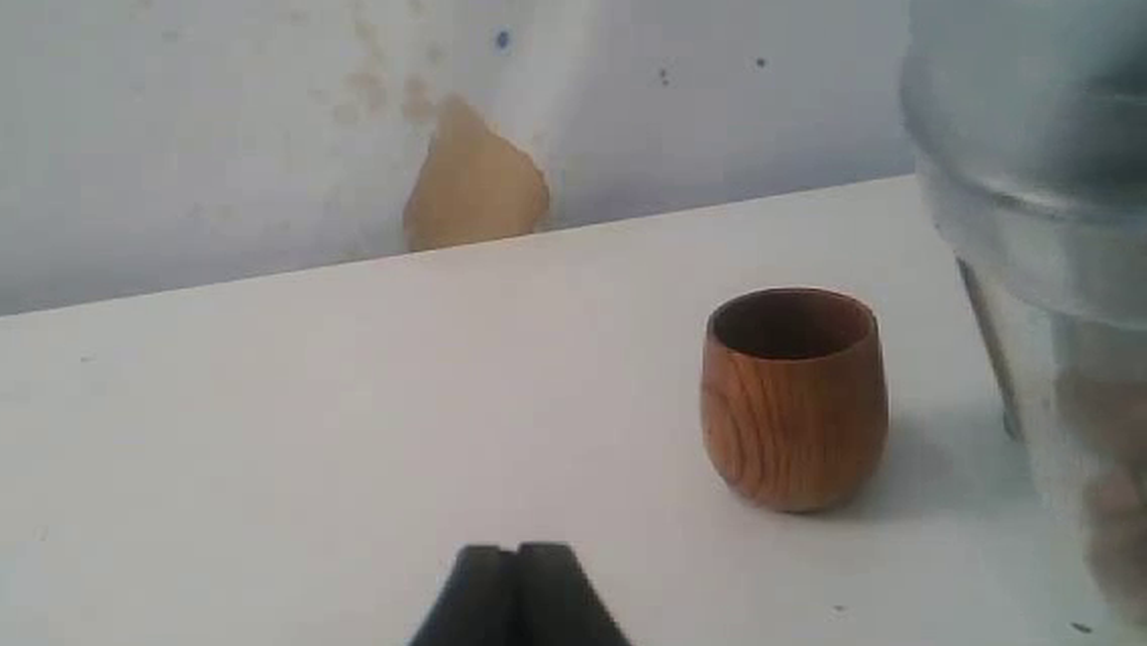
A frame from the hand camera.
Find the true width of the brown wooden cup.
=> Best guess: 7.1 centimeters.
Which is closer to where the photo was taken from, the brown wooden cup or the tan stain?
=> Closer: the brown wooden cup
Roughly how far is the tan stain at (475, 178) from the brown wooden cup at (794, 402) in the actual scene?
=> Looks like 41.7 centimeters.
